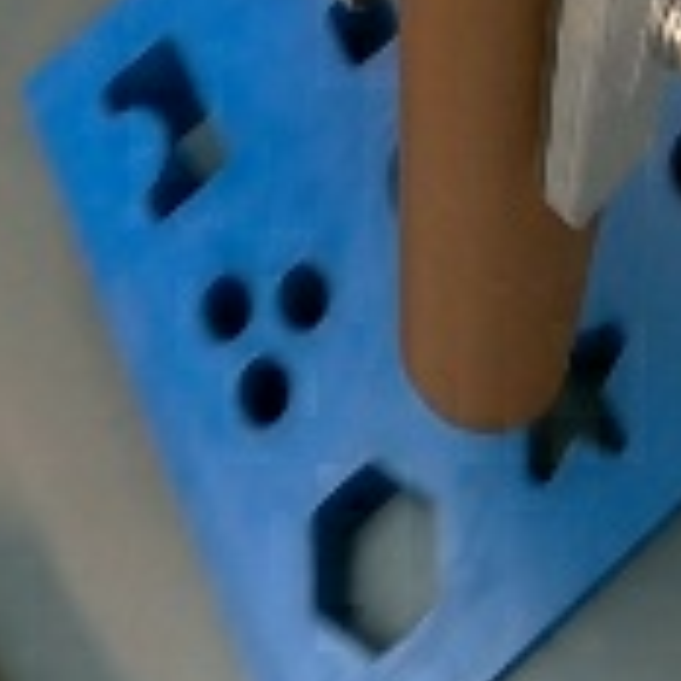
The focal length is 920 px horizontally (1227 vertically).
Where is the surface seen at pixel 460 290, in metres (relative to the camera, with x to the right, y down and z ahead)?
(0.022, -0.007, 0.164)

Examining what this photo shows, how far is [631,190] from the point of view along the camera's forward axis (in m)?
0.286

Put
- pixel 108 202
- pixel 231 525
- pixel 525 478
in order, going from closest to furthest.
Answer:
pixel 525 478, pixel 231 525, pixel 108 202

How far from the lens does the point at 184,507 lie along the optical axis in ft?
0.993

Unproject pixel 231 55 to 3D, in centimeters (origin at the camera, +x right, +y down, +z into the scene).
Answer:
(-3.9, -7.8, 33.4)

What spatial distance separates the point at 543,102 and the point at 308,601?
7.16 inches

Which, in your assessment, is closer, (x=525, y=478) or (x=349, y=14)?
(x=525, y=478)

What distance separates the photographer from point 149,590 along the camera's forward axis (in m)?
0.355

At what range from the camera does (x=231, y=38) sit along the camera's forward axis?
1.100 ft

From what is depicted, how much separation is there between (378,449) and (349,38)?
12.3 centimetres

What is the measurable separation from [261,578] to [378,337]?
0.066 m

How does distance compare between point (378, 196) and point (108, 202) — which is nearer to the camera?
point (378, 196)

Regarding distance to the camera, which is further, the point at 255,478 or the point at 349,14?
the point at 349,14

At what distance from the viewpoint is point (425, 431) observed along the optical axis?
0.943 ft

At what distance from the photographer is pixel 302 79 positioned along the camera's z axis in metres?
0.325

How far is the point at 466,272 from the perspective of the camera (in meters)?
0.160

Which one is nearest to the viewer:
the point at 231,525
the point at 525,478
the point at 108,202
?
the point at 525,478

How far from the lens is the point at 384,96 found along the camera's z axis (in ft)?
1.034

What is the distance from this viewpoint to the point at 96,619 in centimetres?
35.8

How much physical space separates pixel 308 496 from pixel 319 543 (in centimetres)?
1.4

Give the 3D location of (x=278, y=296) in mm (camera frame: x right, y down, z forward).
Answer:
(-20, -12, 311)

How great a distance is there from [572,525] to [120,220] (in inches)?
6.86
